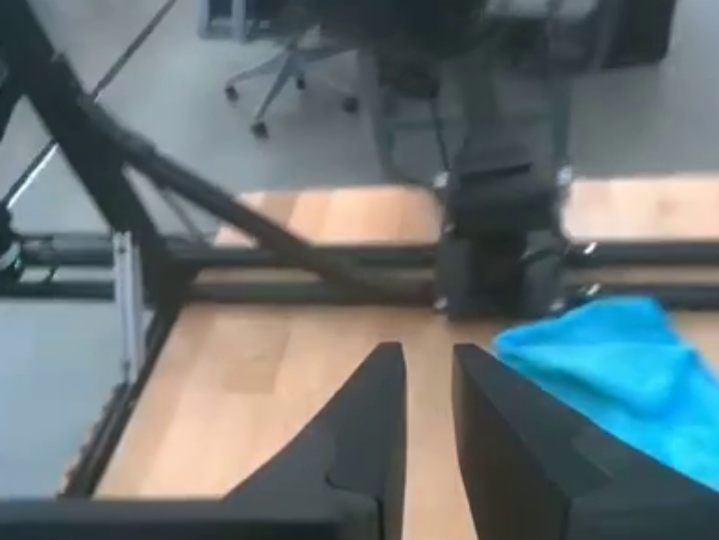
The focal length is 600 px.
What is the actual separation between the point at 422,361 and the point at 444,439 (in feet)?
0.274

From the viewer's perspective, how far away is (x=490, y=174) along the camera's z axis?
505mm

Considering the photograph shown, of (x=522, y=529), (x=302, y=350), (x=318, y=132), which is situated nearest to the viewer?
(x=522, y=529)

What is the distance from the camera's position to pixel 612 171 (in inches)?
75.46

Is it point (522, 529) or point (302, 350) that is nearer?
point (522, 529)

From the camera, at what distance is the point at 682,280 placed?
562 millimetres

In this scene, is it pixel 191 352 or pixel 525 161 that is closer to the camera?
pixel 525 161

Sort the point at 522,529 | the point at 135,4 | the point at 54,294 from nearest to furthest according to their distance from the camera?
the point at 522,529
the point at 54,294
the point at 135,4

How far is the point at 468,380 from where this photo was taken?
0.091 m

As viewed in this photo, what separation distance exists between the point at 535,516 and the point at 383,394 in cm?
2.4

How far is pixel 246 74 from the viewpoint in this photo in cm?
268.2

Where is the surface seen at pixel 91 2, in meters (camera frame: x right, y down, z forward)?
(-1.586, -1.583, 3.602)

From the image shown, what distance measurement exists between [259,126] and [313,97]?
253 mm

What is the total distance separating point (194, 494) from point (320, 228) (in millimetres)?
336

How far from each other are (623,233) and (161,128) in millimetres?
2254

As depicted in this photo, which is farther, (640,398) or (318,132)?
(318,132)

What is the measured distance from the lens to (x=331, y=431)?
0.236 feet

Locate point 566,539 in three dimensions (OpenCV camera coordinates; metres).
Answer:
(0.021, 0.027, 0.060)

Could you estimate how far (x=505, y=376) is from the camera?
0.091 meters

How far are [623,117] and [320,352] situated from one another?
1872 millimetres

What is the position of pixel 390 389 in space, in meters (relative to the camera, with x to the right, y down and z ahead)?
(0.004, 0.017, 0.085)

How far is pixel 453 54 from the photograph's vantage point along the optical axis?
10.02 inches

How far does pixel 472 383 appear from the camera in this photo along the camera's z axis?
0.090m
